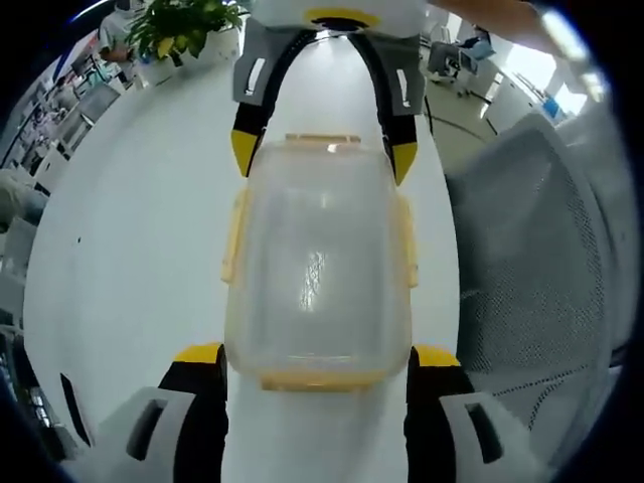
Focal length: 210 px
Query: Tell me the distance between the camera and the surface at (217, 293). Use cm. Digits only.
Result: 18.2
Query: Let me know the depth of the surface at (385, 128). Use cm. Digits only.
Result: 12.8
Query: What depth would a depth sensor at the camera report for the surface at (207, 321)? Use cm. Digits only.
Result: 17.2
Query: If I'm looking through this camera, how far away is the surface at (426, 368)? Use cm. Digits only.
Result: 7.6
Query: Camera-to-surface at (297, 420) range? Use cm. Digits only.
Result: 14.4
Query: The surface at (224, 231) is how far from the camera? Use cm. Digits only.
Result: 20.4
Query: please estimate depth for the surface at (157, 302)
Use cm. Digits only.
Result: 17.5
